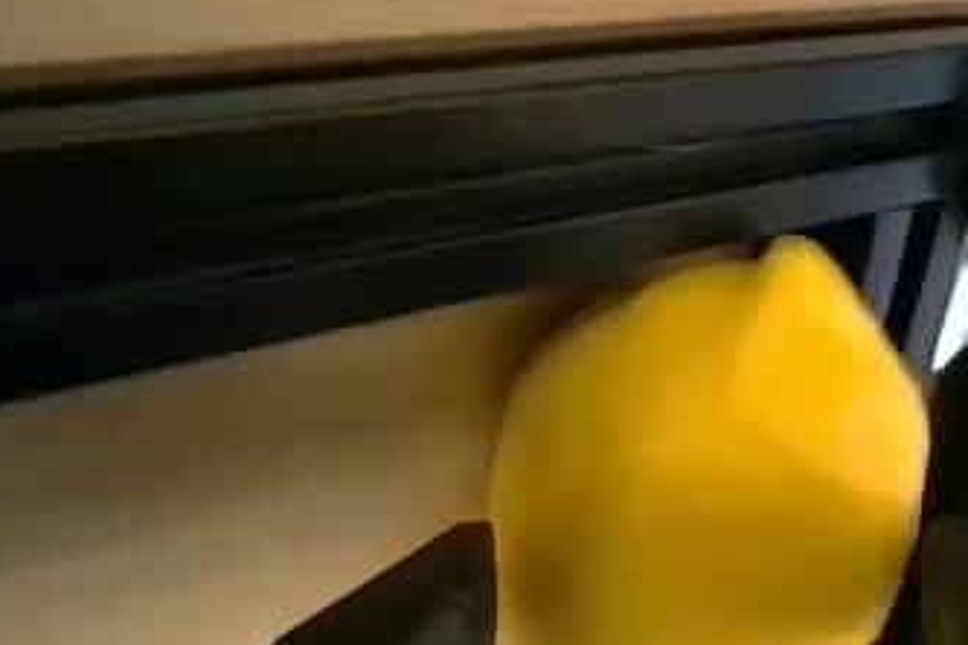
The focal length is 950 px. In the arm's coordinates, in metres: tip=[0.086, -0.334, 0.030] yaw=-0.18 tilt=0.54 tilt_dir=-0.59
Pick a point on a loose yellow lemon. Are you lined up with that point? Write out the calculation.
Loose yellow lemon: pixel (704, 515)
Going straight down, the gripper lands at: (712, 571)
Offset right in the image ~ -0.003 m
Offset up in the image ~ 0.011 m
Image right, in the arm's axes = (cos(yaw), sin(yaw)) = (cos(-0.18), sin(-0.18)) = (0.984, -0.179)
Image up, in the arm's axes = (-sin(yaw), cos(yaw)) = (0.179, 0.984)
Move = offset right * image right + offset up * image up = -0.003 * (0.984, -0.179) + 0.011 * (0.179, 0.984) = (-0.001, 0.011) m
Target = tip + move = (0.086, -0.334) + (-0.001, 0.011) = (0.085, -0.323) m
Length of the move = sqrt((-0.001)**2 + 0.011**2) = 0.011 m
Lined up (within 0.02 m)? 0.011 < 0.02, so yes
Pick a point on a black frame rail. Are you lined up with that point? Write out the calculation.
Black frame rail: pixel (271, 149)
Going straight down, the gripper lands at: (712, 571)
Offset right in the image ~ -0.036 m
Offset up in the image ~ 0.049 m
Image right, in the arm's axes = (cos(yaw), sin(yaw)) = (cos(-0.18), sin(-0.18)) = (0.984, -0.179)
Image up, in the arm's axes = (-sin(yaw), cos(yaw)) = (0.179, 0.984)
Move = offset right * image right + offset up * image up = -0.036 * (0.984, -0.179) + 0.049 * (0.179, 0.984) = (-0.027, 0.055) m
Target = tip + move = (0.086, -0.334) + (-0.027, 0.055) = (0.059, -0.279) m
Length of the move = sqrt((-0.027)**2 + 0.055**2) = 0.061 m
Lined up (within 0.02 m)? 0.061 >= 0.02, so no
